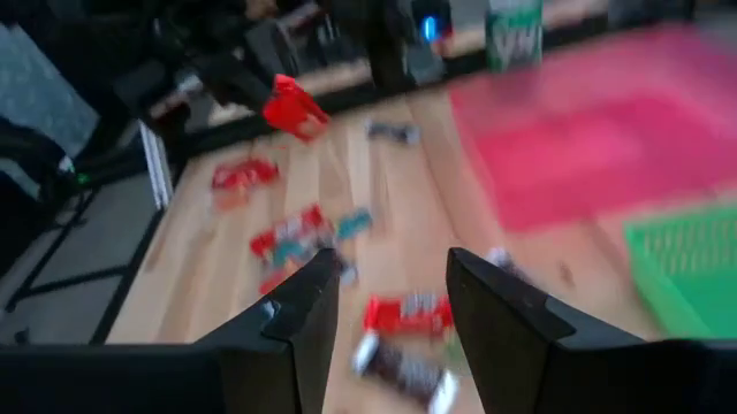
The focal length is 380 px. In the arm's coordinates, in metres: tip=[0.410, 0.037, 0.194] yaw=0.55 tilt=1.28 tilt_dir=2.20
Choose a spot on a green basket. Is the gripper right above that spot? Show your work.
Green basket: pixel (682, 245)
Where the gripper would land: below the image
Offset right in the image ~ 0.176 m
Offset up in the image ~ 0.114 m
Image right, in the arm's axes = (cos(yaw), sin(yaw)) = (cos(0.55), sin(0.55)) = (0.853, 0.523)
Image up, in the arm's axes = (-sin(yaw), cos(yaw)) = (-0.523, 0.853)
Move = offset right * image right + offset up * image up = 0.176 * (0.853, 0.523) + 0.114 * (-0.523, 0.853) = (0.091, 0.189) m
Target = tip + move = (0.410, 0.037) + (0.091, 0.189) = (0.501, 0.226) m
Distance to move = sqrt(0.091**2 + 0.189**2) = 0.210 m
Lined up (within 0.02 m)? 0.210 >= 0.02, so no
